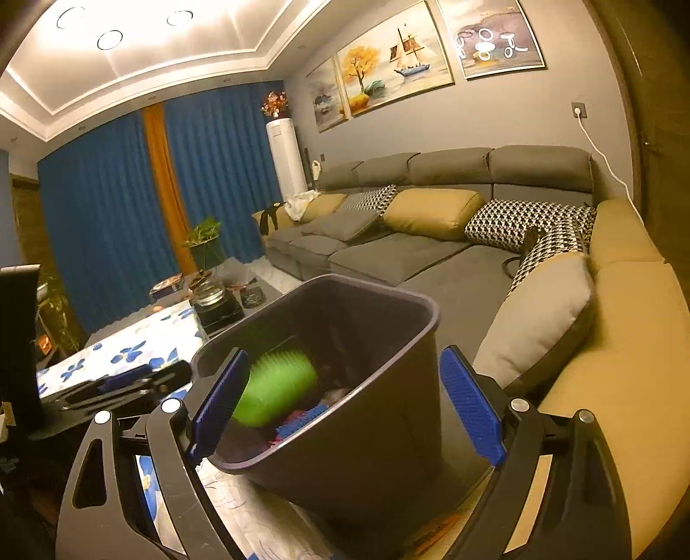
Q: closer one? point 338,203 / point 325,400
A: point 325,400
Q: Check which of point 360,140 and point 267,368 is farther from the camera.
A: point 360,140
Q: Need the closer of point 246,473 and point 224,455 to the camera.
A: point 246,473
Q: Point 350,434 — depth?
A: around 0.176 m
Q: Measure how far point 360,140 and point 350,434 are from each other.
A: around 2.701 m
